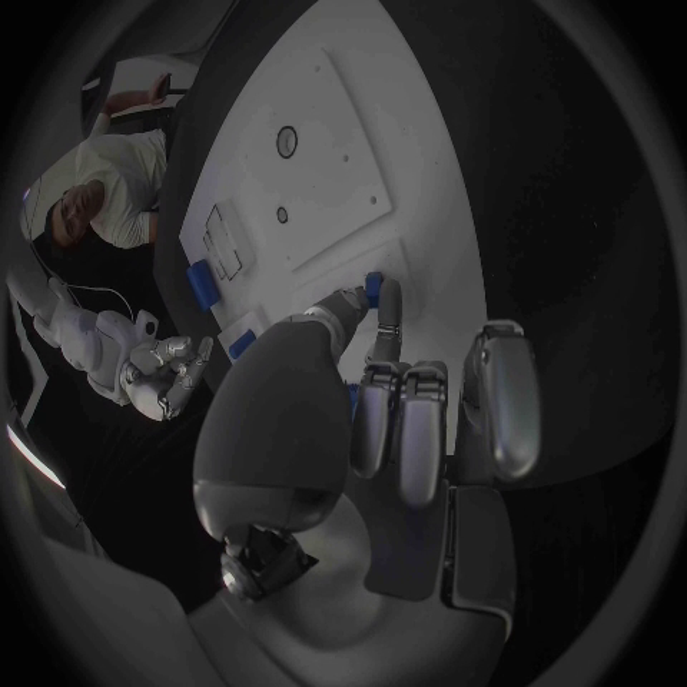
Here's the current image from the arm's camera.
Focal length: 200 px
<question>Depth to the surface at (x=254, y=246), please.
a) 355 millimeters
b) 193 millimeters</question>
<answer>b) 193 millimeters</answer>
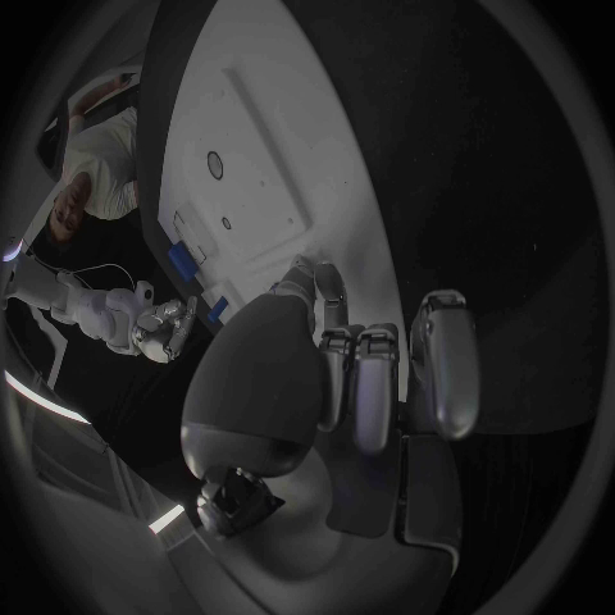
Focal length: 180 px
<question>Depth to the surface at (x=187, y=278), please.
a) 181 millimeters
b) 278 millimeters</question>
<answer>b) 278 millimeters</answer>
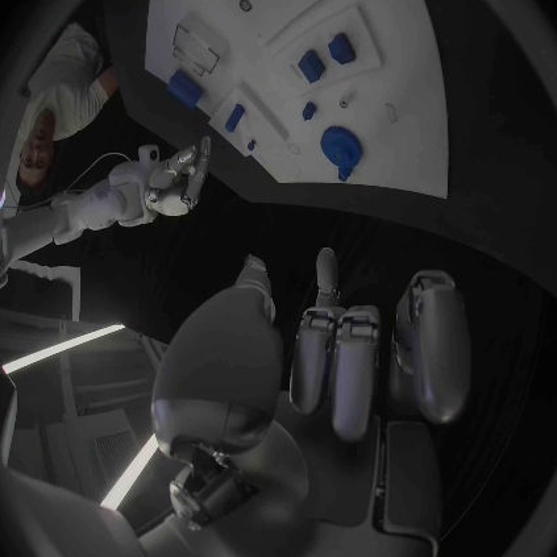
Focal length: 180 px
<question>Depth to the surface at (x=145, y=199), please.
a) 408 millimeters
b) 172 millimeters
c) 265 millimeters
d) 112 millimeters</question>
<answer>c) 265 millimeters</answer>
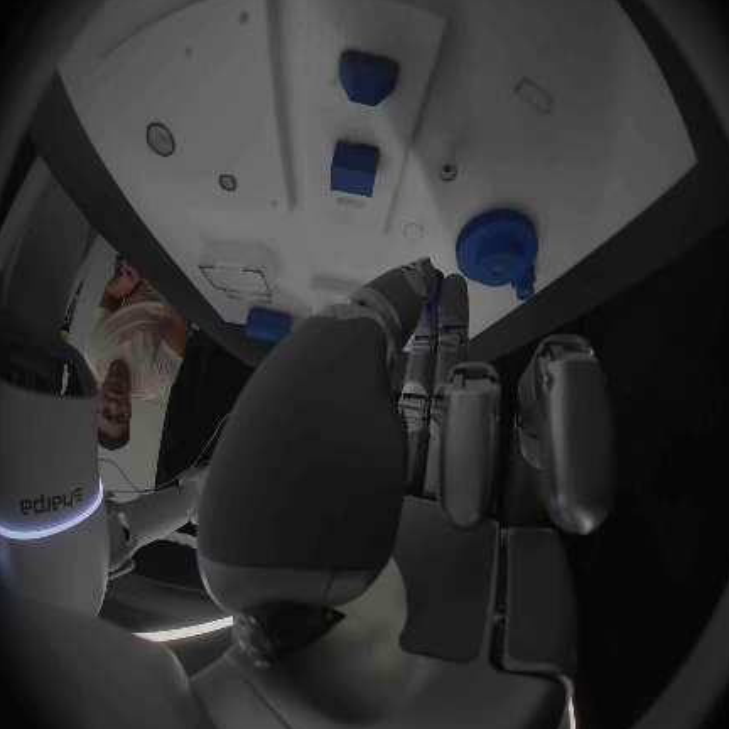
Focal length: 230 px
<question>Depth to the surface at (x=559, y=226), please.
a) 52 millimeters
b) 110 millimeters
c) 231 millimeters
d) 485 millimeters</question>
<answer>b) 110 millimeters</answer>
